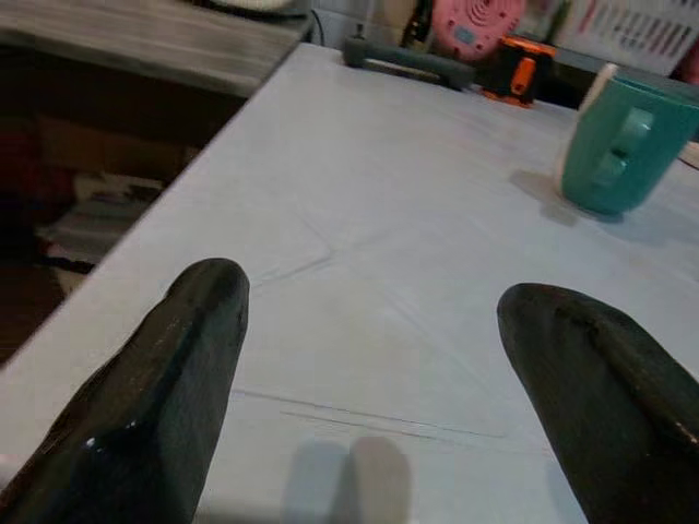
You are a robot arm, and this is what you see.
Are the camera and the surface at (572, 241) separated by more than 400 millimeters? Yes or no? no
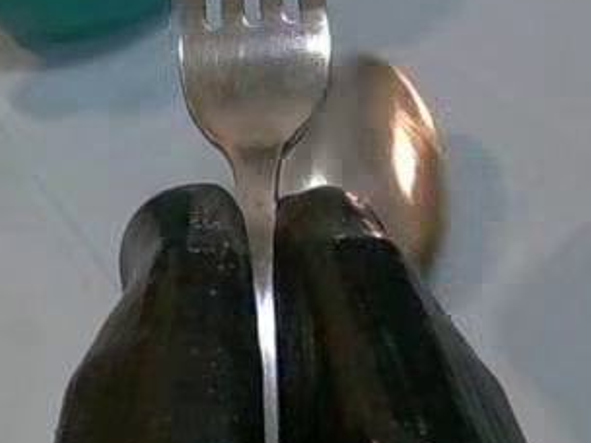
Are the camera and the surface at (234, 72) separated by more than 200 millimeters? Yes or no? no
